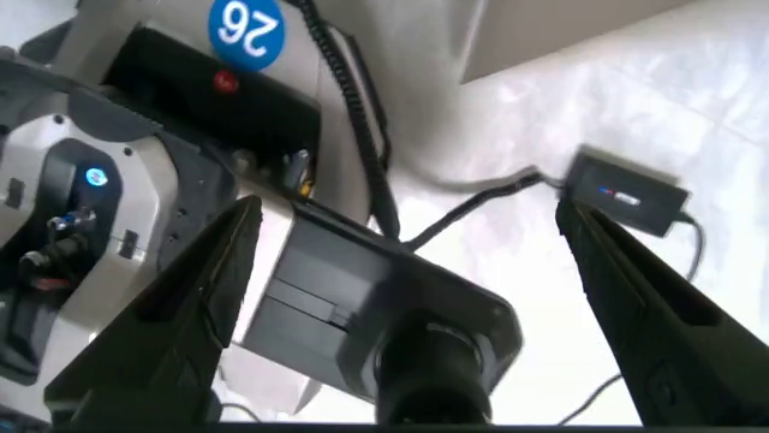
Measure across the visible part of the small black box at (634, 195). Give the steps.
Actual size ≈ 22.0 cm
Edges: (567, 170), (684, 214)
Size in the image = √((684 - 567)² + (214 - 170)²) = 125 px
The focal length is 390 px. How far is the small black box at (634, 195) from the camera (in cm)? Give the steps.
Depth = focal length × actual size / size in the image = 390 × 22.0 / 125 = 68.6 cm
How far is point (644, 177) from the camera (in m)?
0.700
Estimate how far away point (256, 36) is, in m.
0.487
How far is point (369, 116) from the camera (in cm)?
51.3
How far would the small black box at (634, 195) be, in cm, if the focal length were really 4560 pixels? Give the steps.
Depth = focal length × actual size / size in the image = 4560 × 22.0 / 125 = 802.6 cm
